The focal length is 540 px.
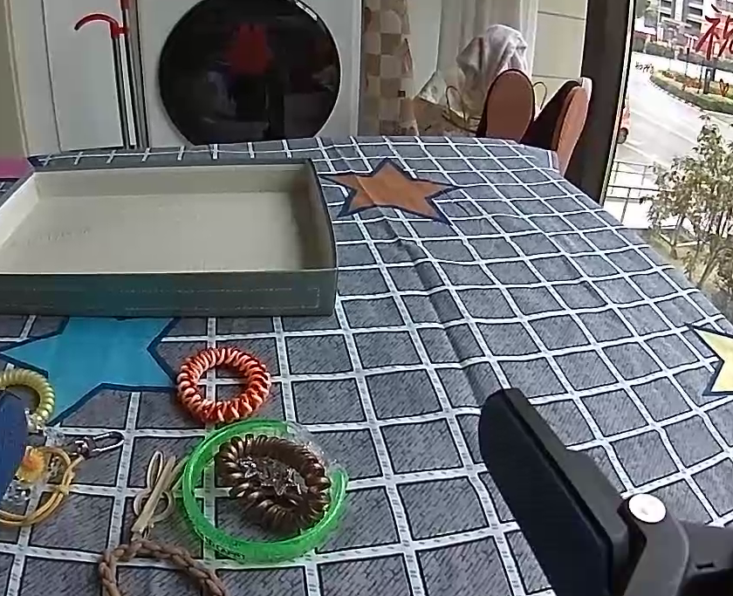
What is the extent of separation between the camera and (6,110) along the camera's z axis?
0.937 meters

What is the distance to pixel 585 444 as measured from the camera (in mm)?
282

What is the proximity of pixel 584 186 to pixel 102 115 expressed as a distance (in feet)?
4.285

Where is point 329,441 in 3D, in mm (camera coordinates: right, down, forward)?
(-17, 75, 274)

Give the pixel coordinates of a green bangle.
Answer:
(256, 537)

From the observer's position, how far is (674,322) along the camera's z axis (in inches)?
15.07

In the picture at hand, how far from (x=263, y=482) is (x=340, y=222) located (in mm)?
290

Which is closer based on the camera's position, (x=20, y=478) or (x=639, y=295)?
(x=20, y=478)

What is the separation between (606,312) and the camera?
0.388 m

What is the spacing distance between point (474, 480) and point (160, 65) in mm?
1340

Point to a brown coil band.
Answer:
(274, 484)

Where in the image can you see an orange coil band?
(223,384)

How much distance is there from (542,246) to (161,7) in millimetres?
1183

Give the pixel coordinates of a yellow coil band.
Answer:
(17, 388)

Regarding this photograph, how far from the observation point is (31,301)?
316mm

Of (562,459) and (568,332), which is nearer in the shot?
(562,459)

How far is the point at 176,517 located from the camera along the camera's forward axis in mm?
221

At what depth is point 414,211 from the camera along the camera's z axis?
0.511 metres

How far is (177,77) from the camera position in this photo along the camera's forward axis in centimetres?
127.0

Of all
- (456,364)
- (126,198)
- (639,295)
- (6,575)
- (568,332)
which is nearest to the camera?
(6,575)

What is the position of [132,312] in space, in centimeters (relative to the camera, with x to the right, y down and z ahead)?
(-15.5, 1.2, 33.4)
